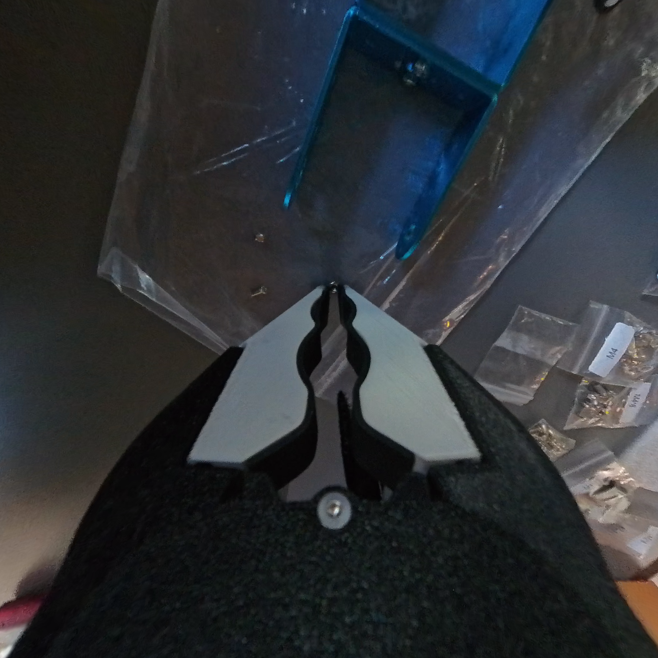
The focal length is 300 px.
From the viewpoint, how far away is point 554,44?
0.358 feet

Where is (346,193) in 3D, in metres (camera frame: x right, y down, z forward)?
(0.008, -0.062, 0.134)

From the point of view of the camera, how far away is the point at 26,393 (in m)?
0.184

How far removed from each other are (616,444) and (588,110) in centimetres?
20.8

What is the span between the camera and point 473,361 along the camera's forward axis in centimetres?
17.4

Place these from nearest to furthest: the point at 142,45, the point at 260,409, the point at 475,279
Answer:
the point at 260,409 < the point at 142,45 < the point at 475,279

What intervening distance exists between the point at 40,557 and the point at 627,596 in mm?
494

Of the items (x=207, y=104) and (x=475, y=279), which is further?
(x=475, y=279)

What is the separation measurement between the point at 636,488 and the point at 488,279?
213 mm

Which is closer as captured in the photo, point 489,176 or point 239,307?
point 489,176

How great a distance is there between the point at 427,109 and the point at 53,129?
0.154 metres

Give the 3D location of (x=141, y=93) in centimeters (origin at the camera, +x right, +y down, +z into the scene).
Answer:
(-7.4, -9.4, 11.8)

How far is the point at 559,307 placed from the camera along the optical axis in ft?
0.517

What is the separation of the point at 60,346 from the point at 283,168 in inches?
6.12

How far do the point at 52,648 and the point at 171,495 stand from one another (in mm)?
21

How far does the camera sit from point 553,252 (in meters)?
0.145

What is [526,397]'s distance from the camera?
18.4 centimetres

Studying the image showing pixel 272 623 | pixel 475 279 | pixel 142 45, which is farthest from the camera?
pixel 475 279

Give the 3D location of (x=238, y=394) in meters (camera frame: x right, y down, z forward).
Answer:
(-0.023, 0.017, 0.080)

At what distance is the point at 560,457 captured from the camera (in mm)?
204

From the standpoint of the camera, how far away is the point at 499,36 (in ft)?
0.354

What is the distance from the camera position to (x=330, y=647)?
4.0 centimetres
